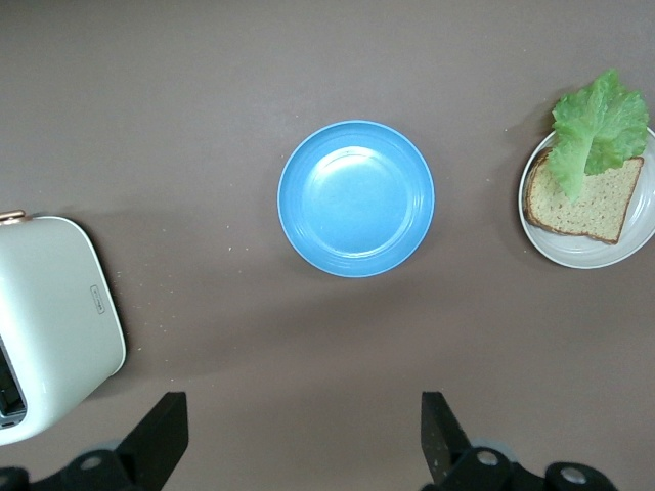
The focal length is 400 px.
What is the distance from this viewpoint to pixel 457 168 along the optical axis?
0.52 meters

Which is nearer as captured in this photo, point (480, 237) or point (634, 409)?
point (480, 237)

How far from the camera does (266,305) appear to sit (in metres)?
0.55

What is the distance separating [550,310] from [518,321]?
0.05 metres

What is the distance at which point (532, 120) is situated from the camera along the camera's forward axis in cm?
50.8

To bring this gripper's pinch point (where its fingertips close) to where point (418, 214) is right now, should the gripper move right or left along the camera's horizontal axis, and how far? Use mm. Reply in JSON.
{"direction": "right", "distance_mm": 123}

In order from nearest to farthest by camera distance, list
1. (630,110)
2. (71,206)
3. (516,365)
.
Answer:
1. (630,110)
2. (71,206)
3. (516,365)

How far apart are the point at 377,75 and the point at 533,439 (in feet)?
1.88

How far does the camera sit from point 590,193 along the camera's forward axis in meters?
0.50

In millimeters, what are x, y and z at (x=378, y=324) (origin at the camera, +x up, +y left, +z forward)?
(-105, -67, 558)

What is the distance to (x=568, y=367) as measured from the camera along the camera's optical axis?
57.3cm

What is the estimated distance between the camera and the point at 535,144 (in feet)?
1.68

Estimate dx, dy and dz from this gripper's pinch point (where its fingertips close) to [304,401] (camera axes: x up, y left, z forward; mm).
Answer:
(-160, 28, 415)

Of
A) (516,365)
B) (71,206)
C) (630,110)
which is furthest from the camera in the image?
(516,365)

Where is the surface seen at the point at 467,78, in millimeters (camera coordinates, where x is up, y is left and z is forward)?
(217, -172, 497)

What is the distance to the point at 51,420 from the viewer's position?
414 mm

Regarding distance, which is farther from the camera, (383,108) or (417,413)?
(417,413)

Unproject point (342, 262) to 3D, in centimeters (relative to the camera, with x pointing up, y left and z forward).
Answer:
(-1.7, -1.5, 52.7)

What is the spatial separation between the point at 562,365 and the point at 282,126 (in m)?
0.52

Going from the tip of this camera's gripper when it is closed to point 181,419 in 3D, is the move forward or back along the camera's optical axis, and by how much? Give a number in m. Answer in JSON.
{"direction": "back", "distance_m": 0.018}

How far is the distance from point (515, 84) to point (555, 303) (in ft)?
0.99

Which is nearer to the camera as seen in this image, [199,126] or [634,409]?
[199,126]

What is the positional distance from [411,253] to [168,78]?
0.38 metres

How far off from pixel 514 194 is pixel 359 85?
249 mm

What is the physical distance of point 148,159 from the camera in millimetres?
512

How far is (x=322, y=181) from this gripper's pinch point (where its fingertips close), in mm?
379

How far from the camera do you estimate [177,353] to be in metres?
0.56
